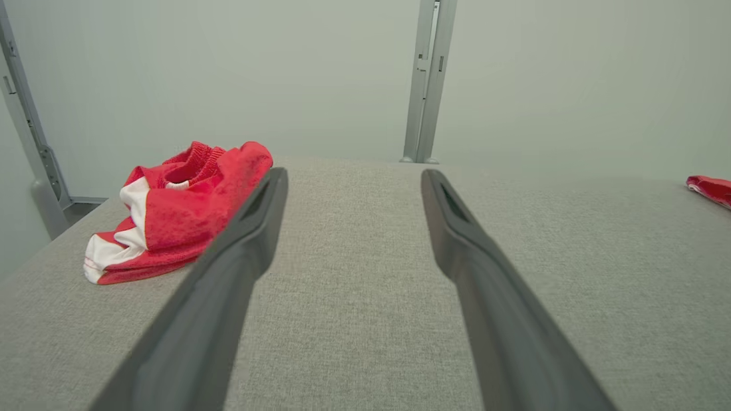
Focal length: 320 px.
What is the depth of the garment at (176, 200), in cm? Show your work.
Real span ~ 17.1 cm
Endpoints: (115, 282), (217, 147)
Apparent span = sqrt((217 - 115)**2 + (282 - 147)**2) = 169 px
Distance = focal length * real span / apparent span = 320 * 17.1 / 169 = 32.4 cm
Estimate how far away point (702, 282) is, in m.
0.289
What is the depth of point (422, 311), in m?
0.262
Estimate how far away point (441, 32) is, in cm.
73.3
